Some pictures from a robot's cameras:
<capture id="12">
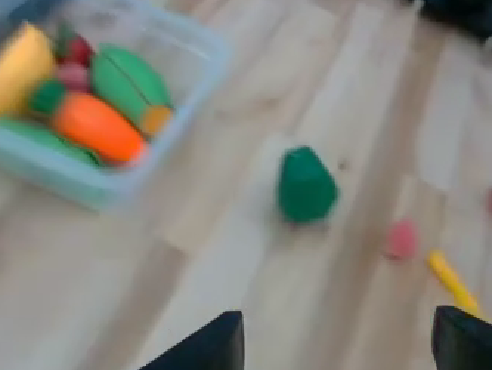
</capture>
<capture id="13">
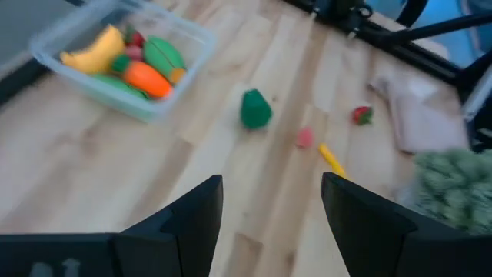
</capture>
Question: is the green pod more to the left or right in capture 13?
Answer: left

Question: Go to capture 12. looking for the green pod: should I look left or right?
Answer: left

